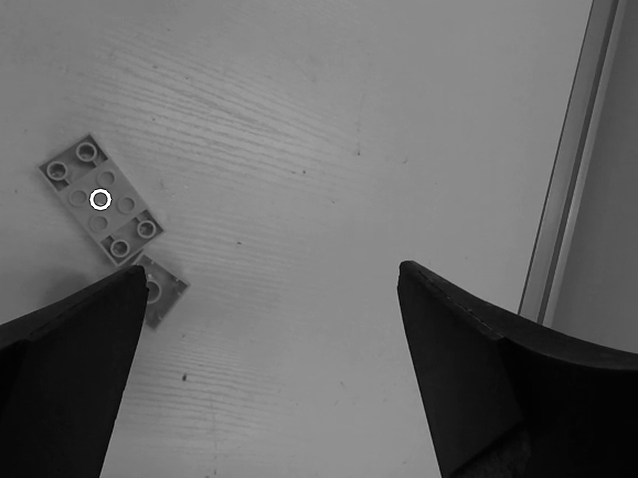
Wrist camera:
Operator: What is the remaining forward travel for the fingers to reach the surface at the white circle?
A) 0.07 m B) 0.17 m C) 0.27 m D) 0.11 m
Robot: A
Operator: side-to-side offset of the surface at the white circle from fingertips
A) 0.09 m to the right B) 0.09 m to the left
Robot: B
